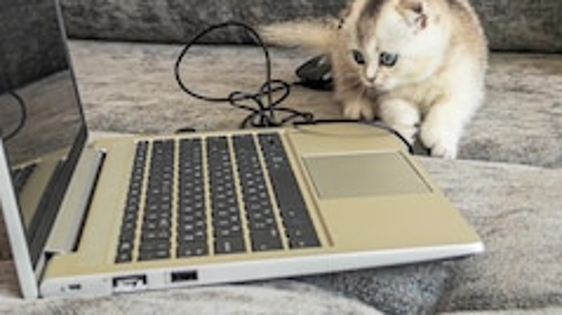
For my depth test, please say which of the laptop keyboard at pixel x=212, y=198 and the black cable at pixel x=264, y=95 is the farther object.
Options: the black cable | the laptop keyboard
the black cable
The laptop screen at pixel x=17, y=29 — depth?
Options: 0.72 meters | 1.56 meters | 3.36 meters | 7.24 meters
0.72 meters
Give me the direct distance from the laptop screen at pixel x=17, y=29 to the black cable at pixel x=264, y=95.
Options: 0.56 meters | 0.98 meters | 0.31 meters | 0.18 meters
0.31 meters
